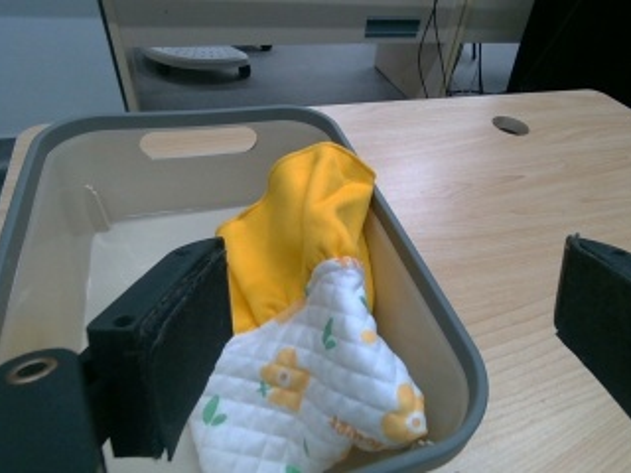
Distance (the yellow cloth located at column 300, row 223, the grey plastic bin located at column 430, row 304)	0.08 m
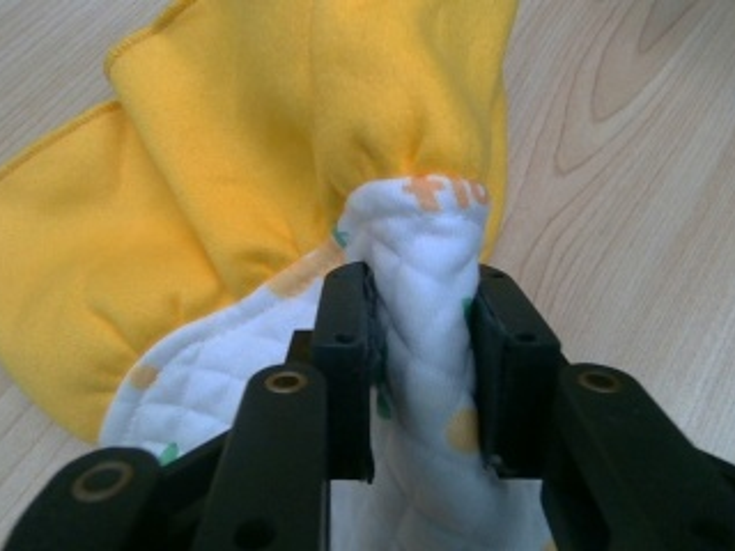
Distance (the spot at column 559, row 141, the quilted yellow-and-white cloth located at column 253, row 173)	0.12 m
